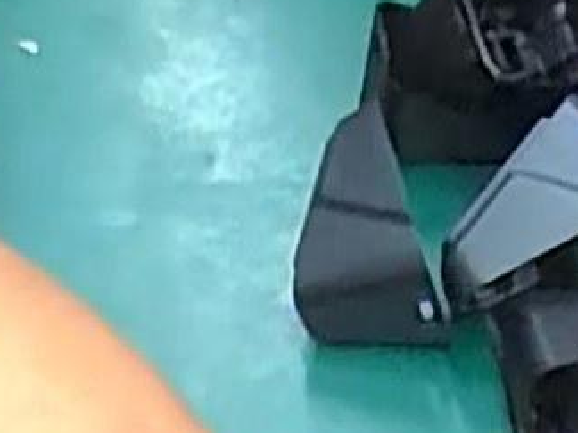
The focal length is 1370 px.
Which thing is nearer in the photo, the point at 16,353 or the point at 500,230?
the point at 16,353

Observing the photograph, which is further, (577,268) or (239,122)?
(239,122)

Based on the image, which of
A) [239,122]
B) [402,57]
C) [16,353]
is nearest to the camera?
[16,353]

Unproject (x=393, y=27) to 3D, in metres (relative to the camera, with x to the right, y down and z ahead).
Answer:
(0.032, -0.058, 0.419)

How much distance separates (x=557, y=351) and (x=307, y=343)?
7.9 centimetres

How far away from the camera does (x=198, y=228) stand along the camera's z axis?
1.398ft

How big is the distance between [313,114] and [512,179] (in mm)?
92

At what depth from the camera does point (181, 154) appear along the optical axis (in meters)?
0.440

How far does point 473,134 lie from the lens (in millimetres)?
415

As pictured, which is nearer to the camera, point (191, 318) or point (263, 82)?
point (191, 318)

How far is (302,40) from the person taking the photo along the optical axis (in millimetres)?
465

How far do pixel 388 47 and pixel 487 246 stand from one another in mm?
80

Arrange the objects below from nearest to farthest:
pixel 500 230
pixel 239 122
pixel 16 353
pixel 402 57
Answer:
pixel 16 353 < pixel 500 230 < pixel 402 57 < pixel 239 122

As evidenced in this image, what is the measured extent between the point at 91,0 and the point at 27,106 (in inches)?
1.84

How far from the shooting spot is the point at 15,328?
31.0 cm

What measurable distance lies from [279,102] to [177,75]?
0.125 ft

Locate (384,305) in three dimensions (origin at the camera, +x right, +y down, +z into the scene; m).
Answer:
(0.027, 0.025, 0.385)

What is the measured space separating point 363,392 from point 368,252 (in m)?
0.044

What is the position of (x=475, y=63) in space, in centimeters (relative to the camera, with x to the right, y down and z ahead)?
(5.3, -4.4, 39.1)

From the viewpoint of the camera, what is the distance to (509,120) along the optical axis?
41.1cm

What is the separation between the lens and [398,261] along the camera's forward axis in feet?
1.232

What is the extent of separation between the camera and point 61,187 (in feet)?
1.439

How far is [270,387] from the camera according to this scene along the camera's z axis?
393 millimetres
